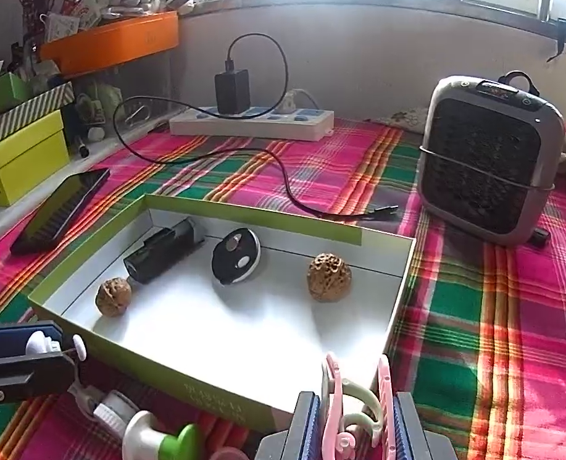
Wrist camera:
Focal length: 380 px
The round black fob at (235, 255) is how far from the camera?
approximately 27.1 cm
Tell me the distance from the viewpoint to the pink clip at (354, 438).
approximately 9.6 cm
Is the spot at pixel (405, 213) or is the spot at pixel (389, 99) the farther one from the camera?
the spot at pixel (389, 99)
